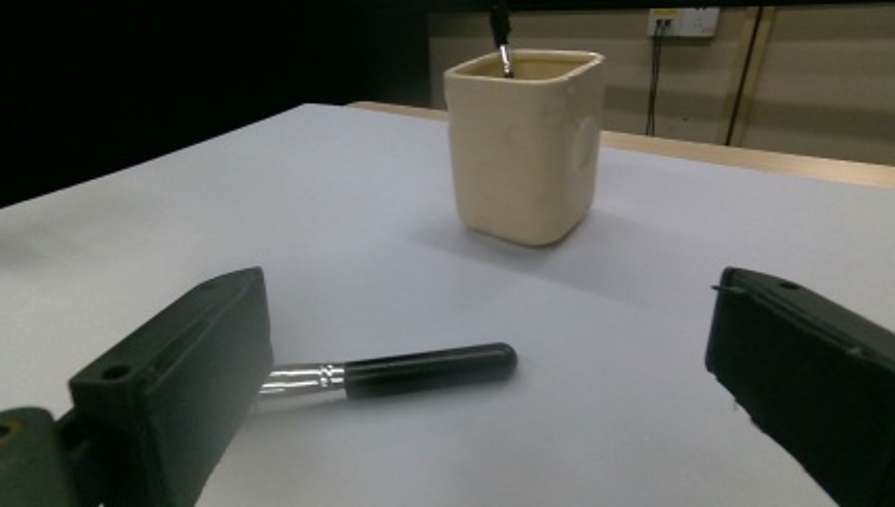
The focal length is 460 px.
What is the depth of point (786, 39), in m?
1.163
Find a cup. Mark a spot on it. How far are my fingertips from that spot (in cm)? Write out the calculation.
Where the fingertips would meet: pixel (483, 279), depth ≈ 11.2 cm
Cup: pixel (526, 144), depth ≈ 26.0 cm
Forward = object depth - fingertip depth = 26.0 - 11.2 = 14.8 cm
Right of the fingertips ≈ 3.6 cm
Down from the fingertips ≈ -6.8 cm
Total distance = sqrt(forward^2 + right^2 + down^2) = sqrt(14.8^2 + 3.6^2 + (-6.8)^2) = 16.7 cm
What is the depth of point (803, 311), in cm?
6.9
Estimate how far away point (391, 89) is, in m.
1.337
